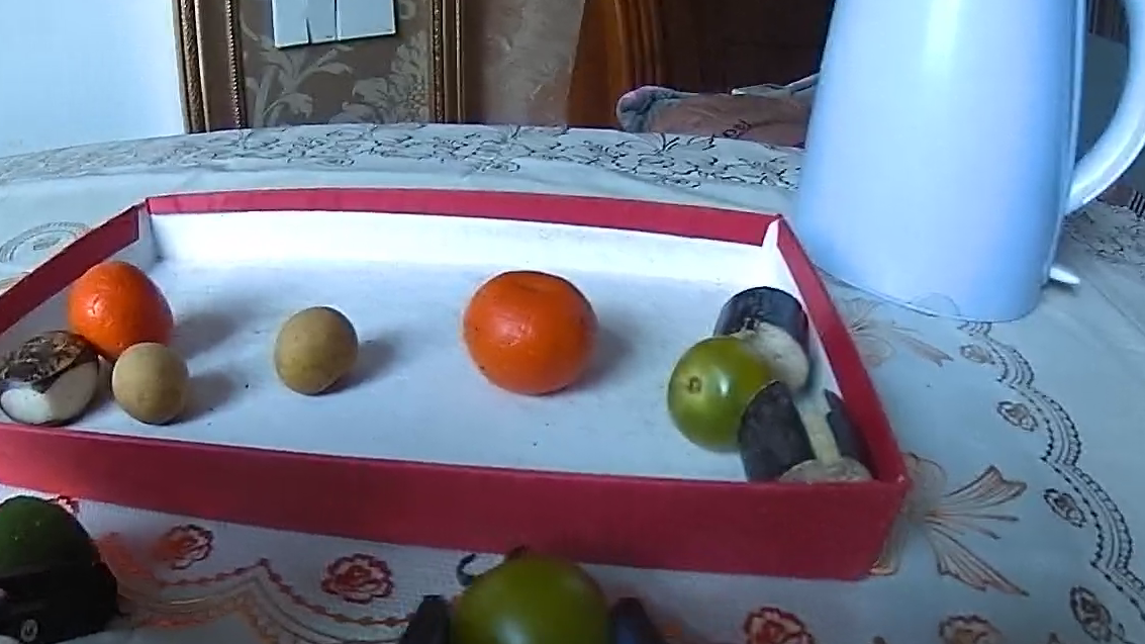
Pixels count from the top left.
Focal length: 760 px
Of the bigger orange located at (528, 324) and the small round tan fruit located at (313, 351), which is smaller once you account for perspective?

the small round tan fruit

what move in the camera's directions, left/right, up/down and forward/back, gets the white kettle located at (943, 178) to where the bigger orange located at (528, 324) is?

left by 19.6 cm, then down by 8.6 cm, then back by 6.9 cm

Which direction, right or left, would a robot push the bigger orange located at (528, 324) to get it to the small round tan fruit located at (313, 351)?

left

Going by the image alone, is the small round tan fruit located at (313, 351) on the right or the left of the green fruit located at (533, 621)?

left

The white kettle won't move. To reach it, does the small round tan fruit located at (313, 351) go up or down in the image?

up

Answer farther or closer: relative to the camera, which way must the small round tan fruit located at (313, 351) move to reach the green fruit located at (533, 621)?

closer

